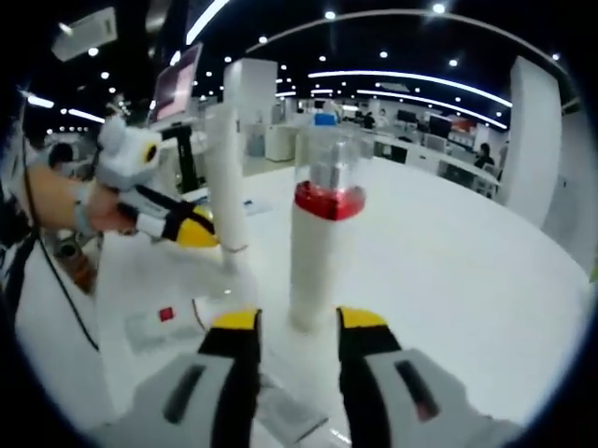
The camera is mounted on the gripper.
Operator: If I'm looking through this camera, how far away is the spot at (327, 71) in m?
Robot: Depth: 4.09 metres.
Operator: The spot at (355, 103) vs the spot at (329, 344): is the first one farther from the camera? Reply YES or NO.
Robot: YES
Operator: Does the spot at (254, 115) lie beyond 7 metres of the camera? Reply YES or NO.
Robot: NO
